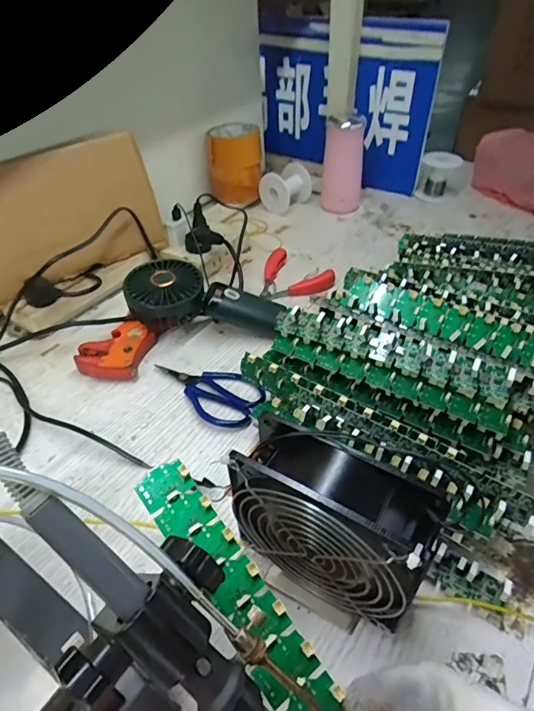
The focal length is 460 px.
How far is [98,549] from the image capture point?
17.7 cm

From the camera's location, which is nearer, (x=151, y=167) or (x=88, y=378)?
(x=88, y=378)

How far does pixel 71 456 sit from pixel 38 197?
29.7cm

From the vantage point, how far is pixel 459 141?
1537mm

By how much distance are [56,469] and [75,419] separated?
0.178ft

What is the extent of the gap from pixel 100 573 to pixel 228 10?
77.3cm

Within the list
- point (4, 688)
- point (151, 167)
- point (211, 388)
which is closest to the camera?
point (4, 688)

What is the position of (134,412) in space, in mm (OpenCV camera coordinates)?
(-132, 57, 455)

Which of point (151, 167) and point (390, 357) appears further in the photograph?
point (151, 167)

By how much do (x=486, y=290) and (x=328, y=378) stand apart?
0.224 m

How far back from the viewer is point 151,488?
0.264 metres

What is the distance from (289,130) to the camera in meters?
0.829

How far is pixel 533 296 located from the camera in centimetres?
47.7

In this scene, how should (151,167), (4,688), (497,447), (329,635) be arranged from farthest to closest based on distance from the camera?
(151,167) > (497,447) > (329,635) > (4,688)

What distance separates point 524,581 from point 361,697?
0.187 meters

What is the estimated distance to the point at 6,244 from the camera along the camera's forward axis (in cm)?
51.5

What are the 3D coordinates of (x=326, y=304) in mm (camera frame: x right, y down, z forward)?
(56, -48, 424)

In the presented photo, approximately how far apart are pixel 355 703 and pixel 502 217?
720 millimetres

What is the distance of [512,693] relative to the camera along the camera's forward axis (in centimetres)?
27.9

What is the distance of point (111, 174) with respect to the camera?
544 millimetres

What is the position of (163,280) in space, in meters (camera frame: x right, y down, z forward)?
(-0.114, -0.083, 0.505)

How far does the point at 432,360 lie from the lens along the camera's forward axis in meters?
0.372

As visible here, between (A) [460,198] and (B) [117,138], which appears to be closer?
(B) [117,138]
